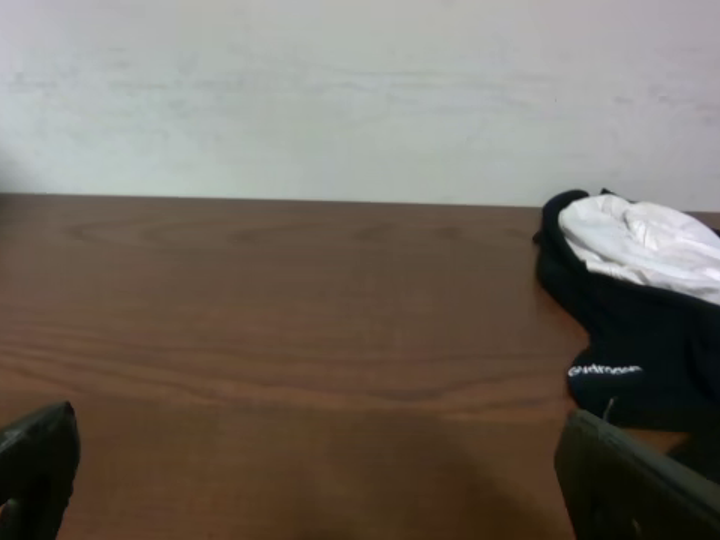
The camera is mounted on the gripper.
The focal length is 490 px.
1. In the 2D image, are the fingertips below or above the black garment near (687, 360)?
Below.
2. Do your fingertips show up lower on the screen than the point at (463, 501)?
No.
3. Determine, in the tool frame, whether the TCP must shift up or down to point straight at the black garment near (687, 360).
Down.
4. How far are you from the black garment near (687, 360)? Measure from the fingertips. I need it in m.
0.339m.
